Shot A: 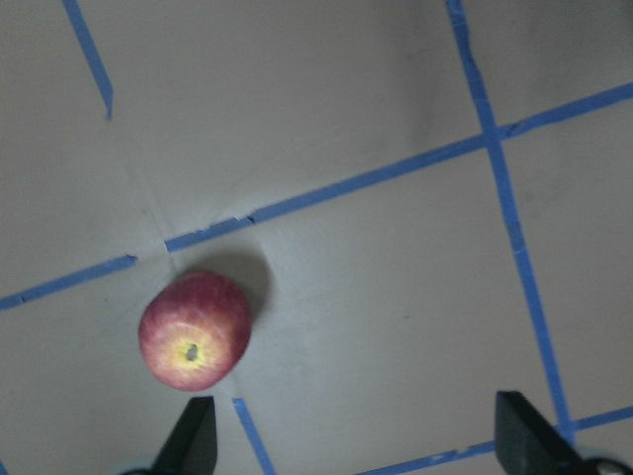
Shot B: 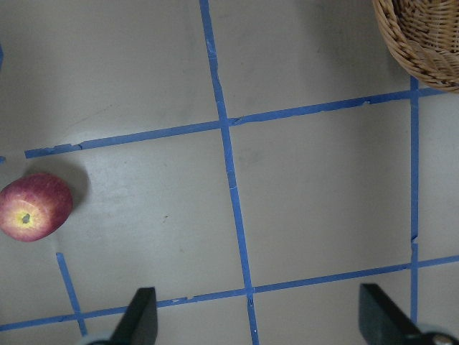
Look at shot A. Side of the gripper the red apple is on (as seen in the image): left
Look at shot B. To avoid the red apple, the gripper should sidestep right.
